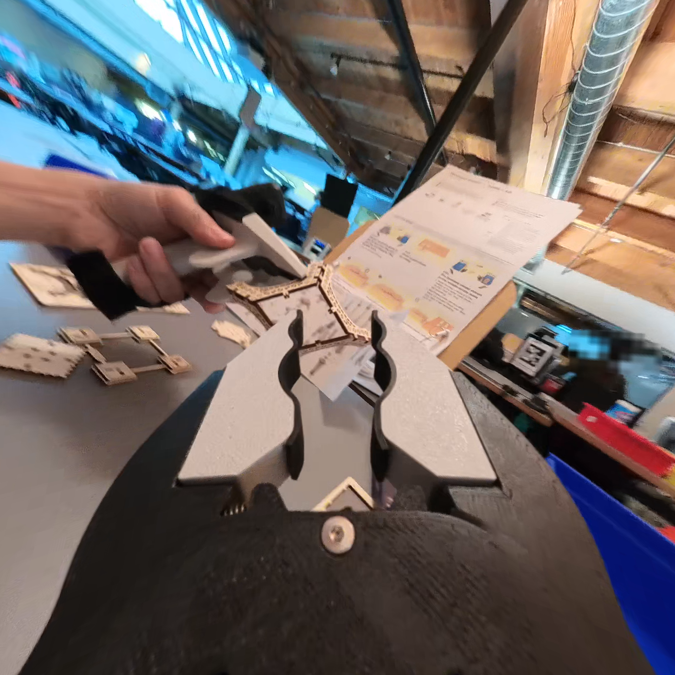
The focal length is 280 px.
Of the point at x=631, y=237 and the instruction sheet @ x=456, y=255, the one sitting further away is the point at x=631, y=237.
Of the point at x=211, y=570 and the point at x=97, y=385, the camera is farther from the point at x=97, y=385.
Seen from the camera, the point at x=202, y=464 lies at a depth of 0.065 meters.
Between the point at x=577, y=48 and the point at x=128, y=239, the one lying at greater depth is the point at x=577, y=48.
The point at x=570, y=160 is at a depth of 2.661 meters.
